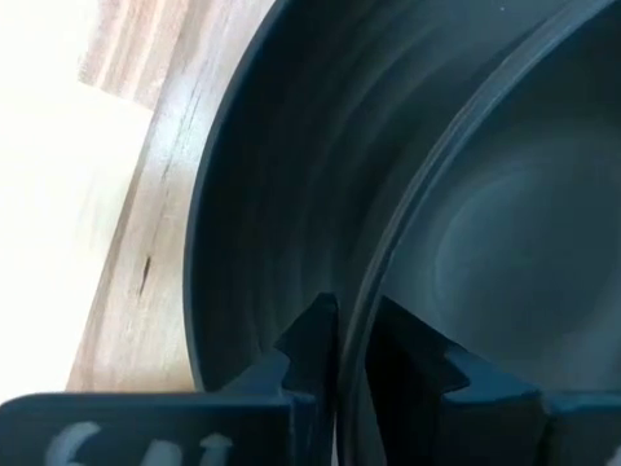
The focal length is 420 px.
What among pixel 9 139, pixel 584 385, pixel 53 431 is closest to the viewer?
pixel 53 431

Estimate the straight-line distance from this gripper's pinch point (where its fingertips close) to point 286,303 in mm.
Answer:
18

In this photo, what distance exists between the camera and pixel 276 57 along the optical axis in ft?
0.314

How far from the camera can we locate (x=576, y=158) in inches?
4.54

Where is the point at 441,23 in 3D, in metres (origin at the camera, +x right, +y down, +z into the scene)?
(0.031, -0.050, 0.100)

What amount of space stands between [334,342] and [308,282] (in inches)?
1.45

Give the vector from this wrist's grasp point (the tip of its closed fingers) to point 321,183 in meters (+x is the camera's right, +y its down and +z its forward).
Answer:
(-0.007, -0.034, 0.003)

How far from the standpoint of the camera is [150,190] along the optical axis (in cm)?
10.7

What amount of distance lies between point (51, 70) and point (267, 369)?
87mm

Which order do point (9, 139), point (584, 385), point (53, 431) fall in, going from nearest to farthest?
point (53, 431) < point (9, 139) < point (584, 385)

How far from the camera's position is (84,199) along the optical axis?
106mm

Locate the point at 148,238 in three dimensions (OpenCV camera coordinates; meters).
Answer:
(-0.043, 0.002, 0.110)

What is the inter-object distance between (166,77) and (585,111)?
0.349 feet

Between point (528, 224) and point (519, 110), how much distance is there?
0.113 ft

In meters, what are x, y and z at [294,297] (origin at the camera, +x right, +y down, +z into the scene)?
(-0.005, 0.018, 0.118)

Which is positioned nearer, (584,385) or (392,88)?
(392,88)

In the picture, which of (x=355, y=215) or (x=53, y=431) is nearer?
(x=53, y=431)

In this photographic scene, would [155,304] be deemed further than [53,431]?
Yes

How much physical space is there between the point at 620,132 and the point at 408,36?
64mm

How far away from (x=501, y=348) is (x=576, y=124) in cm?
6.8

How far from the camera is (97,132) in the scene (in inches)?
4.02

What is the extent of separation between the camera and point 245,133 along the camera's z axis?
10.1 cm

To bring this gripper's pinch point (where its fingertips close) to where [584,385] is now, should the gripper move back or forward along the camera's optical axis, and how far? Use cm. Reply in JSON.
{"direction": "forward", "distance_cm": 2.7}

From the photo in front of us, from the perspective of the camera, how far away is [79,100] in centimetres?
10.0

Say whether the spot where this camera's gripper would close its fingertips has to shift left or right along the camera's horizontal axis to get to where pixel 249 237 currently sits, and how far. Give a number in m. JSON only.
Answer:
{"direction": "left", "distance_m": 0.026}

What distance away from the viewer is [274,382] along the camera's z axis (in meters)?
0.061

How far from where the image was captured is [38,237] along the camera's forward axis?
0.353 ft
